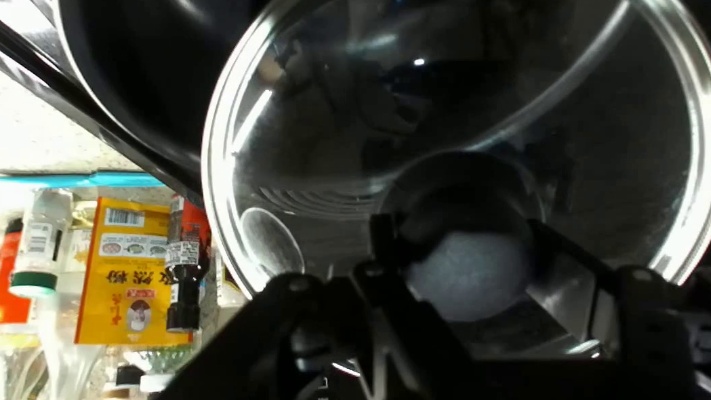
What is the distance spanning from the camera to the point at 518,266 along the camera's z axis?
143 millimetres

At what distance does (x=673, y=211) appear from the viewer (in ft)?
0.600

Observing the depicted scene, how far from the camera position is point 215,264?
671 mm

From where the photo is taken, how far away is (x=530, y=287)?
15.2cm

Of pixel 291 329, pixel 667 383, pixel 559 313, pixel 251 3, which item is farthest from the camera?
pixel 251 3

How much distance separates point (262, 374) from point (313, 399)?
1.696 ft

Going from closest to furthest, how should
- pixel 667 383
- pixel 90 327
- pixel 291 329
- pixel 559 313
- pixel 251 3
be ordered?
pixel 667 383 → pixel 291 329 → pixel 559 313 → pixel 251 3 → pixel 90 327

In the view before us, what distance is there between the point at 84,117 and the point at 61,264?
0.899 feet

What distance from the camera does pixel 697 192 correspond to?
0.584ft

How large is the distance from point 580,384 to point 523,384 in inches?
0.40

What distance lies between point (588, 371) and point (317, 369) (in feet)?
0.197

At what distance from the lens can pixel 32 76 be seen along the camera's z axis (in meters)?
0.308

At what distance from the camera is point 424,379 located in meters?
0.081

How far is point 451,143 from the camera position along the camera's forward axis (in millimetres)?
186

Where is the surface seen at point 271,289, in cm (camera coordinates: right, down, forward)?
(-1.9, 2.1, 11.6)

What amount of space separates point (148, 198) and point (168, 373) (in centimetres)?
20.7

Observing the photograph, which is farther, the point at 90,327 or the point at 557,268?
the point at 90,327

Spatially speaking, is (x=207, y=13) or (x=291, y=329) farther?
(x=207, y=13)

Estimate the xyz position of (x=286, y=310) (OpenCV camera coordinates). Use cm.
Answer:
(-1.5, 2.4, 10.8)

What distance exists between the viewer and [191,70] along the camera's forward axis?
0.294 meters

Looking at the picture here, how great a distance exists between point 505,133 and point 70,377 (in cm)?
57.2

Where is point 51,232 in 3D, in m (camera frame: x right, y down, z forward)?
(-0.329, 0.035, 0.548)
